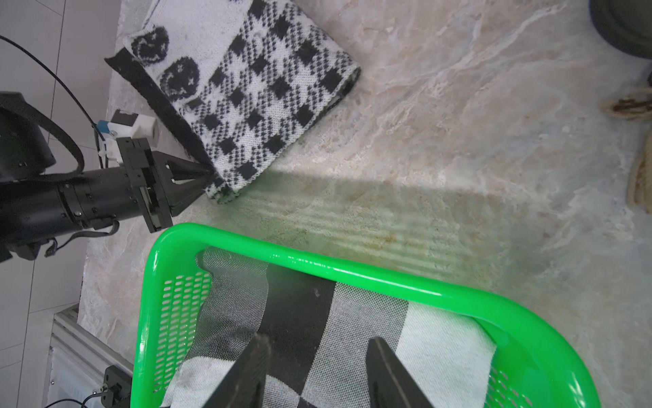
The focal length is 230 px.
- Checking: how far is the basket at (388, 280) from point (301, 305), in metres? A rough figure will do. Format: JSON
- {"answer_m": 0.13}
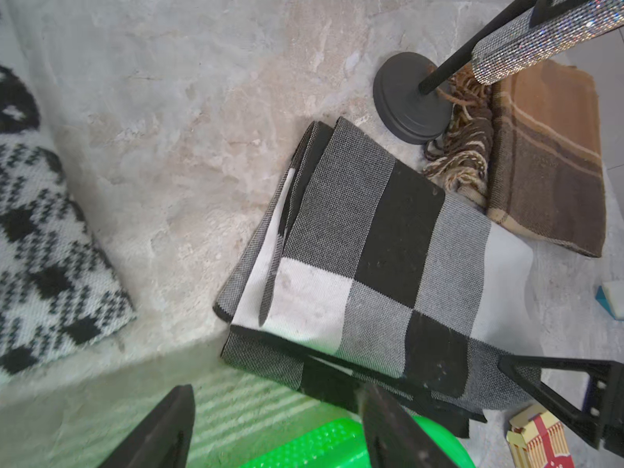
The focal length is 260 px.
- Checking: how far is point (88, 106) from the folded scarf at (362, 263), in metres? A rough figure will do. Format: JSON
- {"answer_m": 0.29}
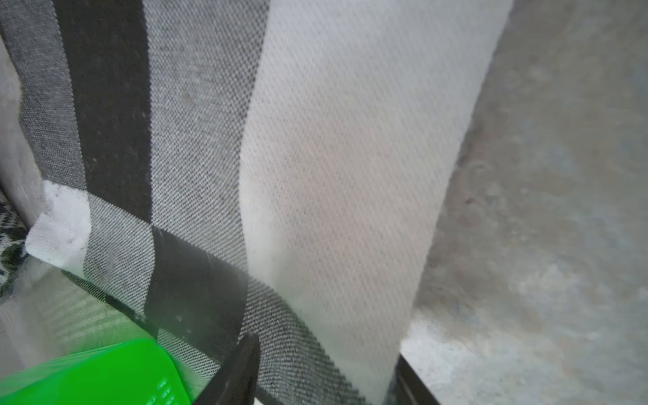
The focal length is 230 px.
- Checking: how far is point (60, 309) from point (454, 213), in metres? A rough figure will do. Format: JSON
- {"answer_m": 0.48}
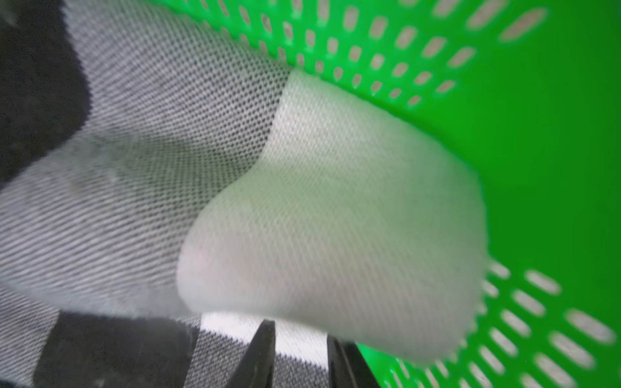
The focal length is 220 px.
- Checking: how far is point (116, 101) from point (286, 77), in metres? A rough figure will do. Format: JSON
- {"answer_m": 0.07}
